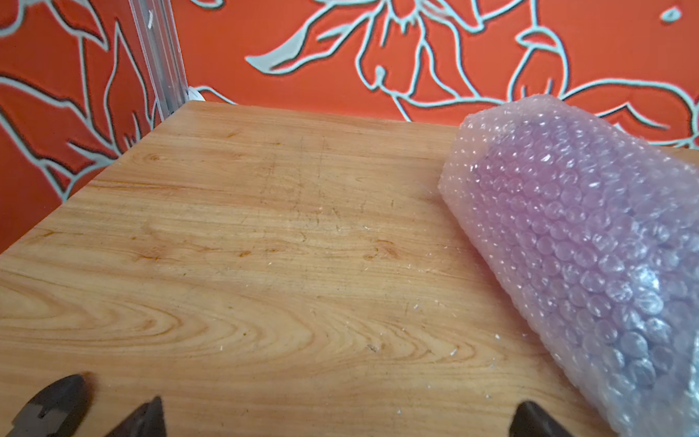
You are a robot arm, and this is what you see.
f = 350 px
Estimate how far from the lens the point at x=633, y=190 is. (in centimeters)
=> 17.9 centimeters
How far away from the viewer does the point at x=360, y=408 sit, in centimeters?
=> 18.4 centimeters
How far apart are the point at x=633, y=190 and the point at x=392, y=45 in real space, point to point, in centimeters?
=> 35.0 centimeters
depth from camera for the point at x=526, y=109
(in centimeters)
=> 24.4 centimeters
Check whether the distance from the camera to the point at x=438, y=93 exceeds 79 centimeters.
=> no
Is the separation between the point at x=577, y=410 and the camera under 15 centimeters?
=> no
